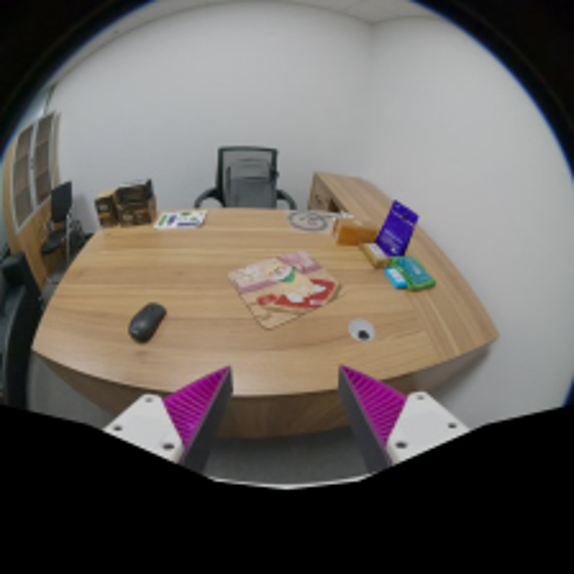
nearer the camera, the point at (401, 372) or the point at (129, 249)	the point at (401, 372)
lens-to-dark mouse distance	40.7 centimeters
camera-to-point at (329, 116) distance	146.8 centimeters
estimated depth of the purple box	72.2 centimeters
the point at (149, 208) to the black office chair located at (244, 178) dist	78.3 centimeters
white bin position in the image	no white bin visible
